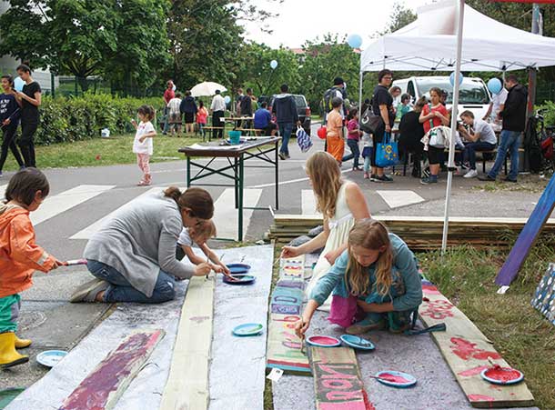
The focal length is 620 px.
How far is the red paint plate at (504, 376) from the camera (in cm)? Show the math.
Edges: (480, 375), (523, 375)
Real size ≈ 24.8 cm
Apparent size = 523 − 480 = 43 px
Depth = focal length × real size / apparent size = 620 × 24.8 / 43 = 357.6 cm
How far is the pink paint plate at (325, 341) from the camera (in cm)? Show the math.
Edges: (306, 340), (340, 342)
Real size ≈ 22.7 cm
Apparent size = √((340 − 306)² + (342 − 340)²) = 34 px
Depth = focal length × real size / apparent size = 620 × 22.7 / 34 = 413.9 cm
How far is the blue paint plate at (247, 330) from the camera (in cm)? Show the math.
Edges: (232, 330), (263, 328)
Real size ≈ 21.7 cm
Apparent size = √((263 − 232)² + (330 − 328)²) = 31 px
Depth = focal length × real size / apparent size = 620 × 21.7 / 31 = 434.0 cm
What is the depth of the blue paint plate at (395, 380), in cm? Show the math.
Edges: (374, 374), (416, 383)
Real size ≈ 24.7 cm
Apparent size = √((416 − 374)² + (383 − 374)²) = 43 px
Depth = focal length × real size / apparent size = 620 × 24.7 / 43 = 356.1 cm
